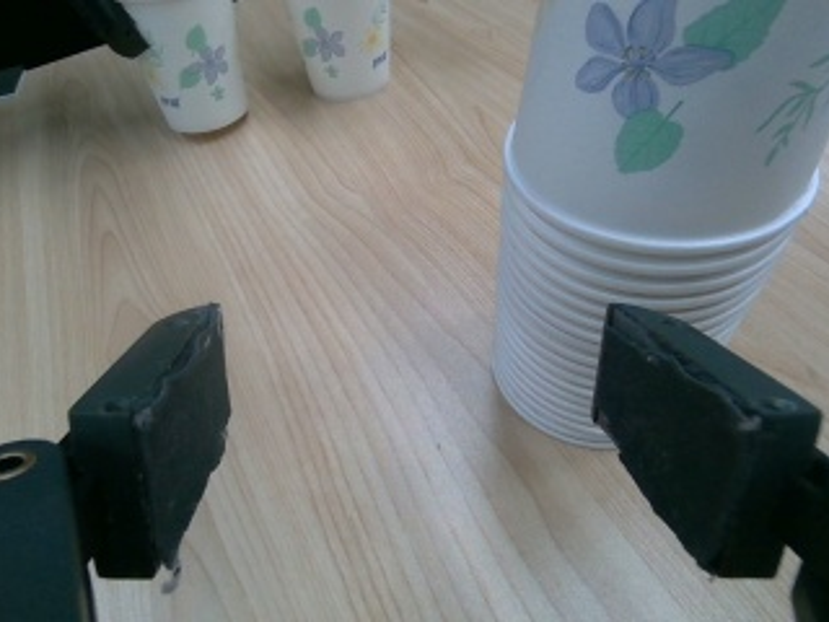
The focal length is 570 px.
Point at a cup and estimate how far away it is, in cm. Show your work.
Position in the image: (187, 27)
Edges: (144, 69), (237, 57)
Apparent size = √((237 - 144)² + (69 - 57)²) = 94 px
Real size ≈ 5.3 cm
Distance = focal length · real size / apparent size = 570 · 5.3 / 94 = 32.1 cm
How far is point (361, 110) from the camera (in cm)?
35.5
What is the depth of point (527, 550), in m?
0.17
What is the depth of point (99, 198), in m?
0.33
